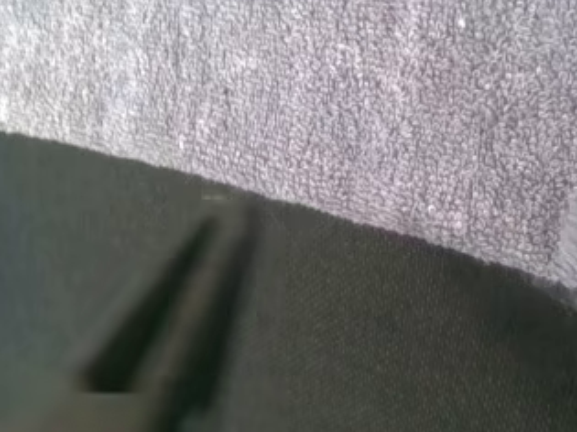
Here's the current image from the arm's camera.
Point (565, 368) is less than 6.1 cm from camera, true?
no
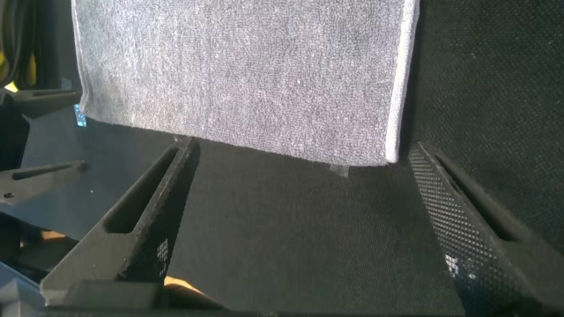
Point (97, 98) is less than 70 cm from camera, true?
yes
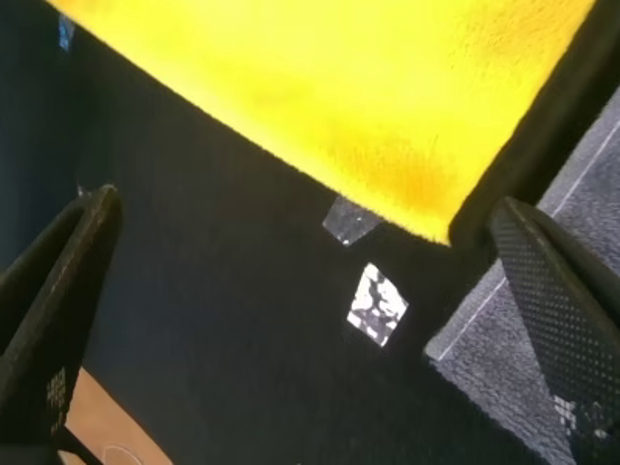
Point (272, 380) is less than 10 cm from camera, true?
no
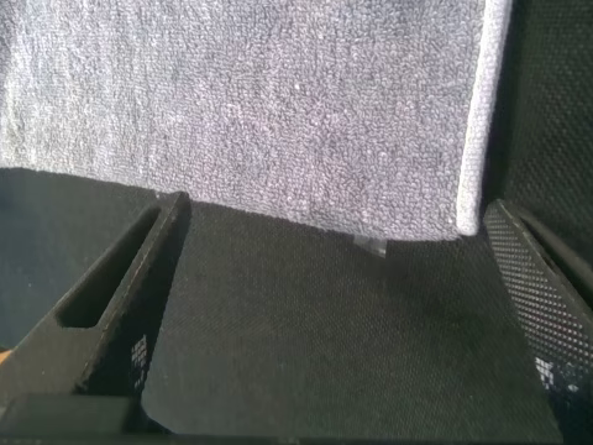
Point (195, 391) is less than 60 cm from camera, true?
yes
